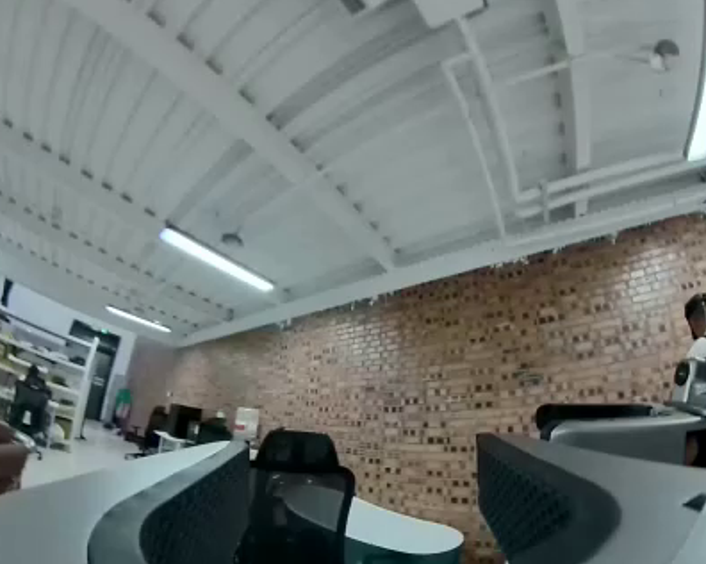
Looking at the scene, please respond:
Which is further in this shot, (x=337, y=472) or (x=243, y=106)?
(x=243, y=106)

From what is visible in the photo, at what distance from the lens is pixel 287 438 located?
3.456 feet

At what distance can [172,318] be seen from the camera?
496.9cm

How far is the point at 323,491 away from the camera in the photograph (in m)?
0.980

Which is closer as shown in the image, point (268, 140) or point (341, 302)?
point (268, 140)

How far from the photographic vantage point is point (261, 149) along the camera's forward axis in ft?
5.370

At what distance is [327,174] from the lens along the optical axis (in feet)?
6.683

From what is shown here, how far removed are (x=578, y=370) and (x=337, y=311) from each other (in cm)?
231.5

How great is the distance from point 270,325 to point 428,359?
2385 millimetres

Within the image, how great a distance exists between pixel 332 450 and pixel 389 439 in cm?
113.2

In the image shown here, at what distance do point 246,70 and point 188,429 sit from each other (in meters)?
4.144

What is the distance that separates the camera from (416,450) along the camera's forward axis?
1.777 m

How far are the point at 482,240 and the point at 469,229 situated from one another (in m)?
0.158

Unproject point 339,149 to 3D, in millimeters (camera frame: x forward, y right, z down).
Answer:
(1835, -101, -956)

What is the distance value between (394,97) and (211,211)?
1943 millimetres

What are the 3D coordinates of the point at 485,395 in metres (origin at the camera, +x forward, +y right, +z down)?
(1.685, 0.952, 0.807)

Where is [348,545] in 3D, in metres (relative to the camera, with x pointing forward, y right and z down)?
(1.136, -0.047, 1.513)

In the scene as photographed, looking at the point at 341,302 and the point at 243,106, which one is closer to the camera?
the point at 243,106

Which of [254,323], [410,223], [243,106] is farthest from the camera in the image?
[254,323]

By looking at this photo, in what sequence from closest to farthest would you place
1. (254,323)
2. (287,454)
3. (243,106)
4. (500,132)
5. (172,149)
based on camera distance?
(287,454), (500,132), (243,106), (172,149), (254,323)

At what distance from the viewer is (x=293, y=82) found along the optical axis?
1426 millimetres

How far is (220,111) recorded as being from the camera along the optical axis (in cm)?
139.5

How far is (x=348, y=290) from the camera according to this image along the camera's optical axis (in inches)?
118.72
